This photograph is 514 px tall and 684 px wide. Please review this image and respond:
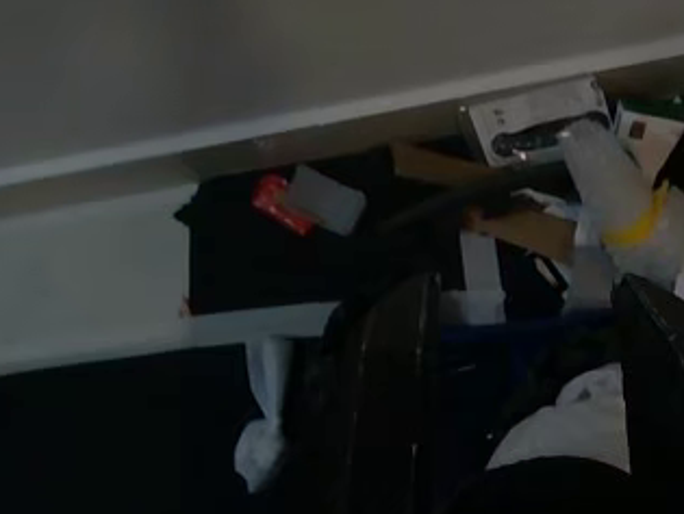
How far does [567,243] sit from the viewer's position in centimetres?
64.3

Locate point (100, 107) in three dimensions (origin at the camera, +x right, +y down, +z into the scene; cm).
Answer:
(-16.7, -10.6, 63.9)

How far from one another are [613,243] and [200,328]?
346 mm

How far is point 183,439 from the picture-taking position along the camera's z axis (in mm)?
742

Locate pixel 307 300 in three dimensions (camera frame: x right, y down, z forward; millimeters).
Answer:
(-26, 34, 717)

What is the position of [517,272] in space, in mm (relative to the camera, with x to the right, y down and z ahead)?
(134, 12, 665)

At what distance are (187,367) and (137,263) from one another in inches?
3.99

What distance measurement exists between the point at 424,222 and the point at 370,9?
21.1 cm

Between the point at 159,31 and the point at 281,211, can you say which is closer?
the point at 159,31

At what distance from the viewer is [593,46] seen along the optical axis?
1.926ft

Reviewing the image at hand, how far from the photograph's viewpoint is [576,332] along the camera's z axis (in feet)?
2.00

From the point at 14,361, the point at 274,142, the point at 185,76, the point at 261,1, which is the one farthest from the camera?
the point at 14,361

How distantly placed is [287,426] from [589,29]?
37.0 cm

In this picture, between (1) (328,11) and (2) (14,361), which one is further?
(2) (14,361)

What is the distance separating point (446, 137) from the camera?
2.291 feet

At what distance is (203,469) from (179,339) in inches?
4.14

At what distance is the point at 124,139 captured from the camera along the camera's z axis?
69.3 centimetres

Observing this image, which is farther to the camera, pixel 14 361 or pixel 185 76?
pixel 14 361

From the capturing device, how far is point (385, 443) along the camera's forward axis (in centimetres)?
8.0

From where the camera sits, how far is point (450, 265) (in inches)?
26.95

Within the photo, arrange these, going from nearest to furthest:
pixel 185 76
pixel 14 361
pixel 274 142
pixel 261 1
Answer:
pixel 261 1 → pixel 185 76 → pixel 274 142 → pixel 14 361

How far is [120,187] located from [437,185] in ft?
0.89

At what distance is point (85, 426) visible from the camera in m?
0.78
